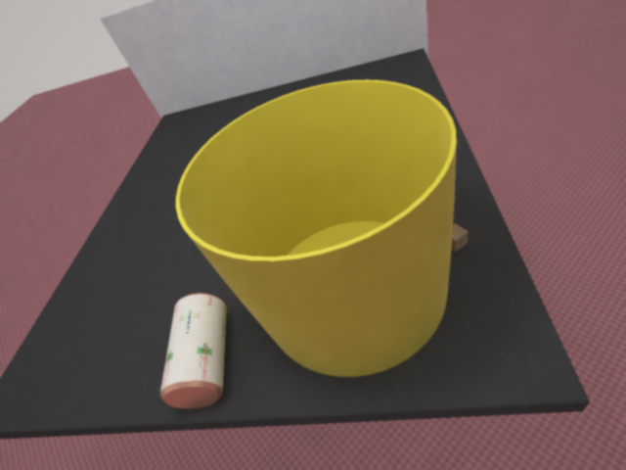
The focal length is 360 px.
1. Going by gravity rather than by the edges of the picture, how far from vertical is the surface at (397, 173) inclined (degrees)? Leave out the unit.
2
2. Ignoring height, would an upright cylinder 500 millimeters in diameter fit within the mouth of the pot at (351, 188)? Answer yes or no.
No
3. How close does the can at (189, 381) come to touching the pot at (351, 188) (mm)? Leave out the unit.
45
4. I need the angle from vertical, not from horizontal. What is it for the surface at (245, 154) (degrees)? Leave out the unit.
1
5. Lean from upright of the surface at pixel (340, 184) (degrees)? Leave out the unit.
2
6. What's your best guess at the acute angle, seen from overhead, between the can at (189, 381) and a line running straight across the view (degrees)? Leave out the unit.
82
